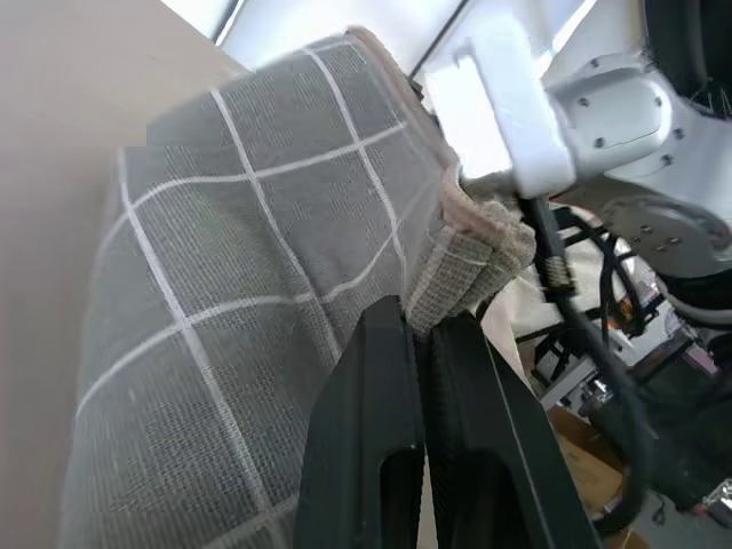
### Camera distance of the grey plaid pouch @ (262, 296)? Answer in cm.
12.7 cm

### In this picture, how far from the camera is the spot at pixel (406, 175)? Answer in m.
0.155 m

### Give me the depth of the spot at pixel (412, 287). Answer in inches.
3.0 in

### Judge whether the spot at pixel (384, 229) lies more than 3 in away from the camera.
yes

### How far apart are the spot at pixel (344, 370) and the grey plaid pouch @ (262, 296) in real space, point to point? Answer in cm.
6.3 cm

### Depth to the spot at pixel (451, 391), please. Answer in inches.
2.6 in

